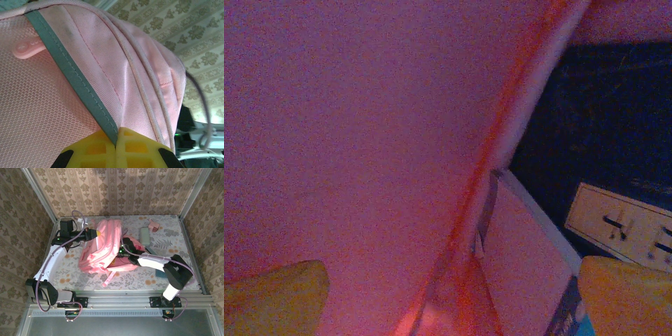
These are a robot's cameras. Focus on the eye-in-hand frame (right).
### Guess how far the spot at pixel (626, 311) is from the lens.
Approximately 7 centimeters.

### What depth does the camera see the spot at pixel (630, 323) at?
Its depth is about 7 centimeters.

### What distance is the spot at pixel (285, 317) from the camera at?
It's roughly 7 centimeters from the lens.

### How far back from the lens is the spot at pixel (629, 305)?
It's about 7 centimeters away.

